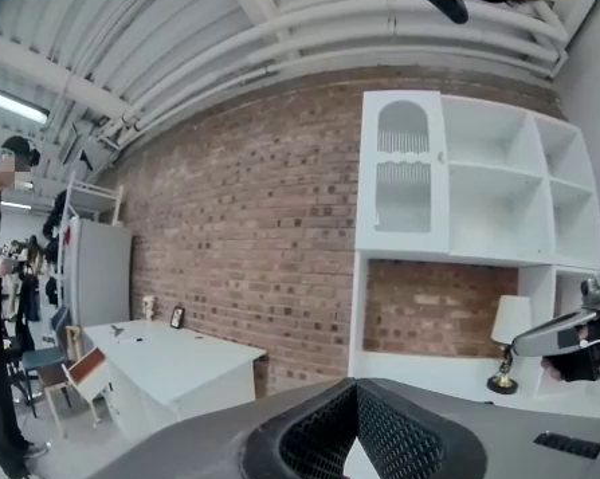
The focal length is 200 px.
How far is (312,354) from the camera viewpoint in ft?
3.121

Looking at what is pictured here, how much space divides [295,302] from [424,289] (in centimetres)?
65.0

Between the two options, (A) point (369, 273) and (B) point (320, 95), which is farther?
(B) point (320, 95)

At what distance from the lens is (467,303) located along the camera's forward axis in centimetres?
68.1

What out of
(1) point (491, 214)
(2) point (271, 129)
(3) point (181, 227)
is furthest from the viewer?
(3) point (181, 227)

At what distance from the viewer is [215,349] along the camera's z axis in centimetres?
102.9

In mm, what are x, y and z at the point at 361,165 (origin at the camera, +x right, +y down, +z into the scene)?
(203, -262, 678)

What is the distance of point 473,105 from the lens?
0.573m

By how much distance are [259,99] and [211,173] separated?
25.13 inches

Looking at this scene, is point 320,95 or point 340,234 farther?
point 320,95

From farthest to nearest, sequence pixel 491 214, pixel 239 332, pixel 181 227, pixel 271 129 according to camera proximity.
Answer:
pixel 181 227, pixel 271 129, pixel 239 332, pixel 491 214

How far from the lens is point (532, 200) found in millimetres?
473

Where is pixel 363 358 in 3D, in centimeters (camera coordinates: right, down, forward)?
(26.2, 52.4, 75.9)

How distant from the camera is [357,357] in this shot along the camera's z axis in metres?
0.654

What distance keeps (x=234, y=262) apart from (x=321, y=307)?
611 mm

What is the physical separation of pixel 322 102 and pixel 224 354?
156.3 centimetres

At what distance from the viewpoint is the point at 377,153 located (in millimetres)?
663

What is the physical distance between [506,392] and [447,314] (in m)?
0.421

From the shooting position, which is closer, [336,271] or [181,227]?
[336,271]

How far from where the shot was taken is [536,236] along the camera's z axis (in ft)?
1.437

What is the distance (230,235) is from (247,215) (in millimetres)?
171

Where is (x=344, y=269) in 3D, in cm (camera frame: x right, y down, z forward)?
(21.2, 14.1, 96.1)

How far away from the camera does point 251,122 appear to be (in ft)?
4.650
